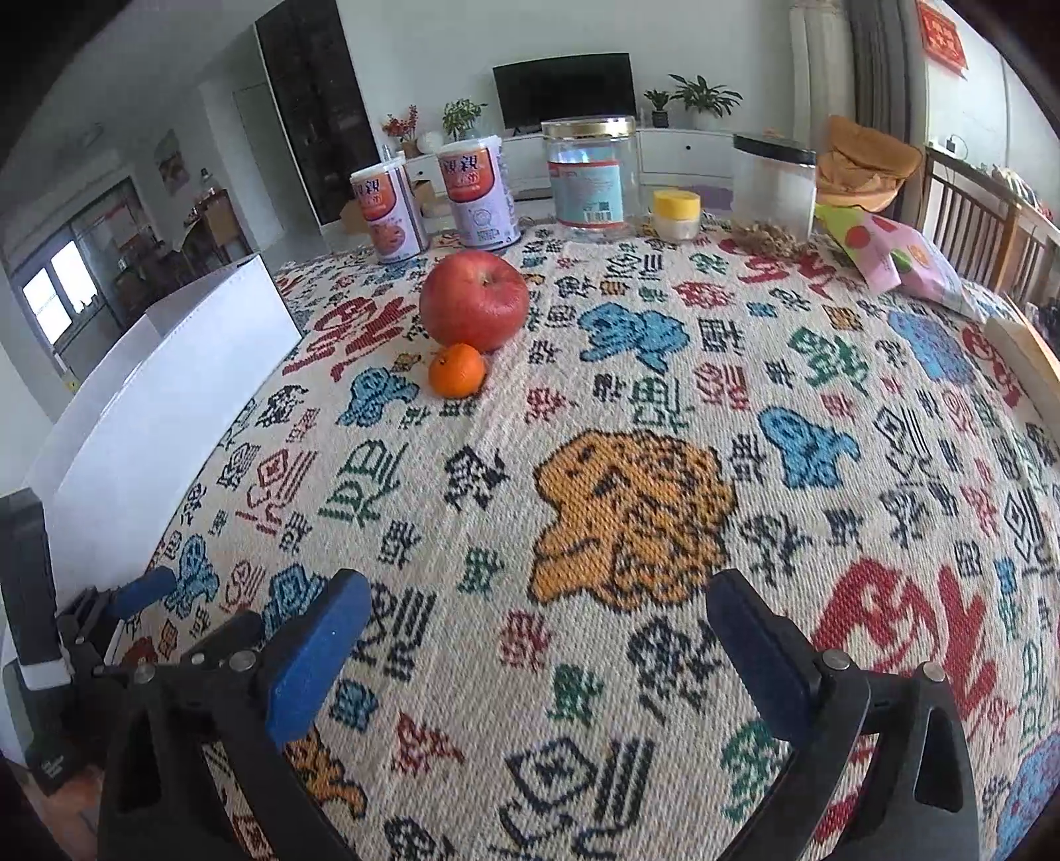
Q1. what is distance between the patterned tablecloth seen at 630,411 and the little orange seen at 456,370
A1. 3.9 inches.

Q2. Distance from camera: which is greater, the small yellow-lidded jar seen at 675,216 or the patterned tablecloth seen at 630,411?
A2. The small yellow-lidded jar.

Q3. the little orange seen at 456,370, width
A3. 1.4 inches.

